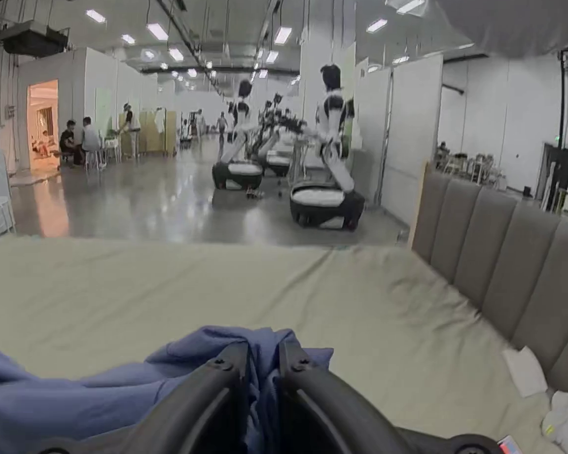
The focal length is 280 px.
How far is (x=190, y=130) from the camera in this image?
22.863ft

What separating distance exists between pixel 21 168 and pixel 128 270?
8.101 m

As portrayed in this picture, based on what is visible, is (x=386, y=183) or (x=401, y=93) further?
(x=386, y=183)

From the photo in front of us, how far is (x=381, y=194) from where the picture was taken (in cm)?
350.9

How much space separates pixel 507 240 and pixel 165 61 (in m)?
8.784

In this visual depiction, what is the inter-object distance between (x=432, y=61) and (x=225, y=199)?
2.911m

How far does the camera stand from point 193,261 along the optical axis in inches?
36.61

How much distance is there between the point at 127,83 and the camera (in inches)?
249.78

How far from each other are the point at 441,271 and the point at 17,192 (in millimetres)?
6035

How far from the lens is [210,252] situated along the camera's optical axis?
1012 millimetres

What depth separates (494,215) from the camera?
2.283ft

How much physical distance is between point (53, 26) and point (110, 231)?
719.2cm

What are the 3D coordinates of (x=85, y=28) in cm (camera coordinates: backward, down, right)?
(-505.1, -549.2, -525.7)

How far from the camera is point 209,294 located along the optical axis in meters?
0.756

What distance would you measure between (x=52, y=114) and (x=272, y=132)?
6.194m

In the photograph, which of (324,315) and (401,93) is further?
(401,93)

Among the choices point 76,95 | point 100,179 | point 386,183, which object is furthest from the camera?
point 76,95

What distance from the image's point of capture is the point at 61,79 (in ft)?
16.227

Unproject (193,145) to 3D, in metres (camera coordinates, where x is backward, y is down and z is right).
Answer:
(-7.084, -2.201, -2.420)

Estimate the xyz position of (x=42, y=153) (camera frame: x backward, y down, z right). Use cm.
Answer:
(-559.6, -207.8, -657.1)

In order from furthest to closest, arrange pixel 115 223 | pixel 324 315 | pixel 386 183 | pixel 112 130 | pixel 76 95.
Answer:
pixel 112 130
pixel 76 95
pixel 386 183
pixel 115 223
pixel 324 315

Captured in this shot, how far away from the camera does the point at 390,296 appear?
80.8 centimetres

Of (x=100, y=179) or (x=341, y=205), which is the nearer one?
(x=341, y=205)
